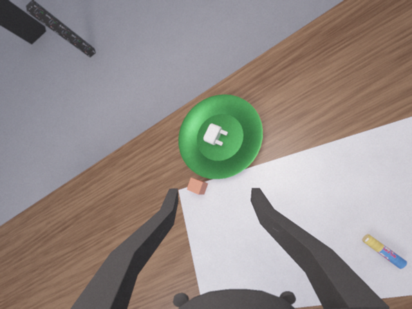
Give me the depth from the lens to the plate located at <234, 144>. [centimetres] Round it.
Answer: 39 cm
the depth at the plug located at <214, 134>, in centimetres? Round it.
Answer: 39 cm
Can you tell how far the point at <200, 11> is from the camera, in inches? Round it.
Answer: 61 in
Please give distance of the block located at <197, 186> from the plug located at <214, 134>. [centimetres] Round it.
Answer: 10 cm
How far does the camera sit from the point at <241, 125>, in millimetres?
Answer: 394 mm
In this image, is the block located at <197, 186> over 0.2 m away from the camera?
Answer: yes
